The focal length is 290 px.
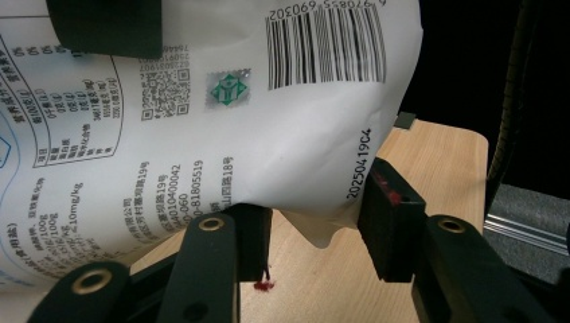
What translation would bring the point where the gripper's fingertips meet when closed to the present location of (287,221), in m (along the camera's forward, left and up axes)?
(0.126, 0.008, -0.041)

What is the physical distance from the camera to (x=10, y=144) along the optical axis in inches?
3.38

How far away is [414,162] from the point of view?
302mm

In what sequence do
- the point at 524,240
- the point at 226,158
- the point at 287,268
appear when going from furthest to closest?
the point at 524,240 > the point at 287,268 > the point at 226,158

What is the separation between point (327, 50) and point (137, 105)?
5.2 centimetres

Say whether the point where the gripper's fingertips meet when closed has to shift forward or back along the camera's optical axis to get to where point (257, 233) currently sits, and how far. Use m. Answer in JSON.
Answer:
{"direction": "back", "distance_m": 0.041}

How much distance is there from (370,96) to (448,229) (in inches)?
1.39

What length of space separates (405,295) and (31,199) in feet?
0.64

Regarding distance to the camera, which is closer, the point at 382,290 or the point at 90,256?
the point at 90,256

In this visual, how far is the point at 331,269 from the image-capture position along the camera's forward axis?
0.662 feet

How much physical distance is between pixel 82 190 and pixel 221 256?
5.9 cm

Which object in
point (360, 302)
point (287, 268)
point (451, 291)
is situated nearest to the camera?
point (451, 291)

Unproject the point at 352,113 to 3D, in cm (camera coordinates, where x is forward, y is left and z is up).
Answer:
(7.0, -1.6, 1.2)

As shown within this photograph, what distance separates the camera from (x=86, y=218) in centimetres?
8.6

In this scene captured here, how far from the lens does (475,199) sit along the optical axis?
0.25 m

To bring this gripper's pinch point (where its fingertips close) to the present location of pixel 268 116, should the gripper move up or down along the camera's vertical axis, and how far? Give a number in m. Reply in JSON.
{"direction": "up", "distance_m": 0.019}

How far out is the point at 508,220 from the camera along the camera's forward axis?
1024 mm

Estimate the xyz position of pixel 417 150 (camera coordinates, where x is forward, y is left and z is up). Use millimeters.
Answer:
(320, -145, 13)

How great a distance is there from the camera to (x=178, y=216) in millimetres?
78

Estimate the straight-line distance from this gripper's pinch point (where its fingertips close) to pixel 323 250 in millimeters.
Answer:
118

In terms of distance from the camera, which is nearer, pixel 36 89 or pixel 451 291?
pixel 451 291

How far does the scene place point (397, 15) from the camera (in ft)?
0.23

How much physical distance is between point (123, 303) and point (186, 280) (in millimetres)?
12

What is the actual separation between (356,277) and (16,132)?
0.622 ft

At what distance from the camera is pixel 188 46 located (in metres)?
0.07

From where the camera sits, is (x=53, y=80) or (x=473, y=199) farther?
(x=473, y=199)

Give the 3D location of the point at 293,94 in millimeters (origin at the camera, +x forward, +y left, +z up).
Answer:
(72, -2, 16)
